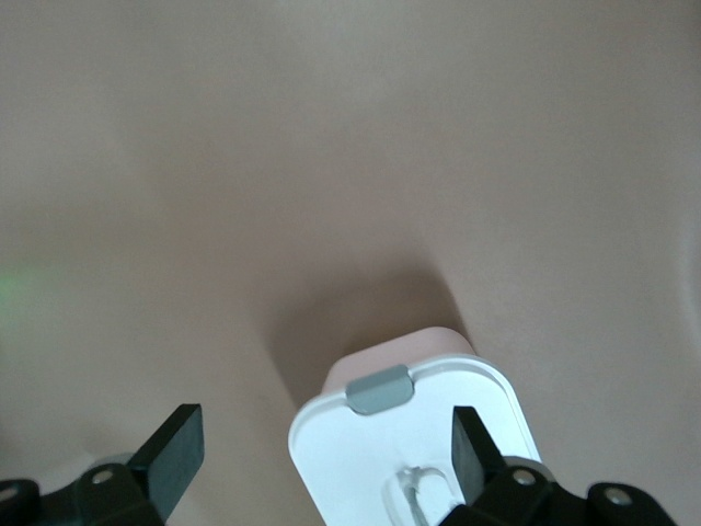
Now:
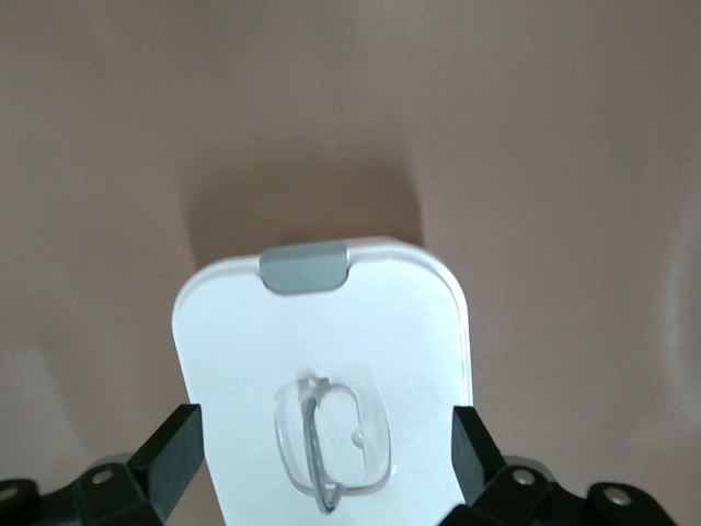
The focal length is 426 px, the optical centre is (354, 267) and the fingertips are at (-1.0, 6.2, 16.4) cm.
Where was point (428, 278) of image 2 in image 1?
[477, 377]
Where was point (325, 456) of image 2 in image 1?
out of view
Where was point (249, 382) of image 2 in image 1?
[359, 485]
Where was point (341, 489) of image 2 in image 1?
out of view
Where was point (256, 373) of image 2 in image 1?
[363, 476]
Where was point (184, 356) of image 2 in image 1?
[306, 476]
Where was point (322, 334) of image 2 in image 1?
[406, 436]
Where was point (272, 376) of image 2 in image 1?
[376, 476]
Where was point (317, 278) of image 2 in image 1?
[392, 398]
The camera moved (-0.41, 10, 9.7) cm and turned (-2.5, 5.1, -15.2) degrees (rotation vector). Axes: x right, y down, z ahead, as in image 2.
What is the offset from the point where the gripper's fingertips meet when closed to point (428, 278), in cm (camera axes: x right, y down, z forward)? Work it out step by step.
Match in image 1: (477, 377)
Lens distortion: small
With the camera's turn undone = (477, 377) rotated by (2.5, -5.1, 15.2) degrees = (407, 378)
Parallax in y = 378 - 278 = 100 px
Pixels from centre = 378 - 267 = 111 px
Depth = (focal length * move down - pixels from centre * move ahead) / parallax = (426 * 10 - 111 * 9.7) / 100 = (4260 - 1076.7) / 100 = 3183.3 / 100 = 31.8 cm
Right of the camera = (x - centre x) * depth / focal length = (428 - 354) * 31.8 / 426 = 5.5 cm
Down from the camera = (y - centre y) * depth / focal length = (278 - 267) * 31.8 / 426 = 0.8 cm
From the fingertips = (right, down, depth) - fingertips = (5.5, 0.8, 31.8) - (-1.0, 6.2, 16.4) = (6.5, -5.4, 15.4) cm
Between the fingers? no
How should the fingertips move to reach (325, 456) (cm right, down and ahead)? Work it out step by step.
Match in image 1: out of view, so can't triangulate
Estimated depth ~ 37.1 cm
Right of the camera = (x - centre x) * depth / focal length = (325 - 354) * 37.1 / 426 = -2.5 cm
Down from the camera = (y - centre y) * depth / focal length = (456 - 267) * 37.1 / 426 = 16.5 cm
From the fingertips = (right, down, depth) - fingertips = (-2.5, 16.5, 37.1) - (-1.0, 6.2, 16.4) = (-1.5, 10.3, 20.7) cm
Between the fingers? no
